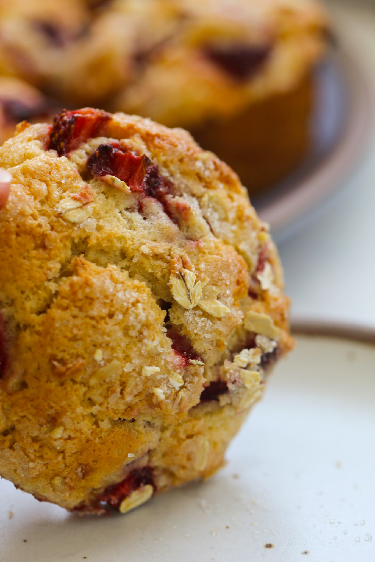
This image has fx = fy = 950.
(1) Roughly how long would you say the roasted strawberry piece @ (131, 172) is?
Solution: 1.8 centimeters
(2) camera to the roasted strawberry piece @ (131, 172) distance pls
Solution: 18.8 centimeters
